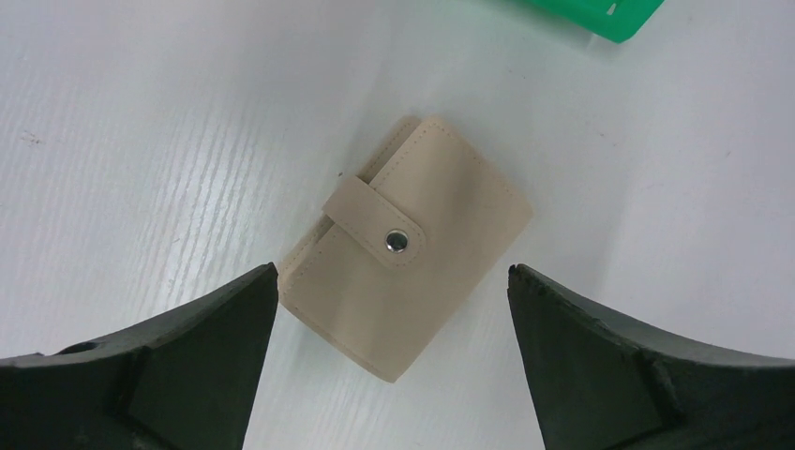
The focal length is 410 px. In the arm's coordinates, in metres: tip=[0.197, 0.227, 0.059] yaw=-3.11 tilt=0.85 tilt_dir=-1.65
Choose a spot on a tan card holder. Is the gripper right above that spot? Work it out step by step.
Tan card holder: pixel (426, 217)
Where the gripper would land: (384, 263)
Error right in the image ≈ 0.019 m
Error up in the image ≈ 0.019 m
Image right, in the arm's axes = (cos(yaw), sin(yaw)) = (cos(-3.11), sin(-3.11)) = (-1.000, -0.032)
Image up, in the arm's axes = (-sin(yaw), cos(yaw)) = (0.032, -1.000)
Move = error right · image right + error up · image up = 0.019 · (-1.000, -0.032) + 0.019 · (0.032, -1.000) = (-0.018, -0.020) m
Goal = tip + move = (0.197, 0.227) + (-0.018, -0.020) = (0.179, 0.207) m
Length of the move = √((-0.018)² + (-0.020)²) = 0.027 m
Lined up (within 0.02 m)? 0.027 ≥ 0.02, so no
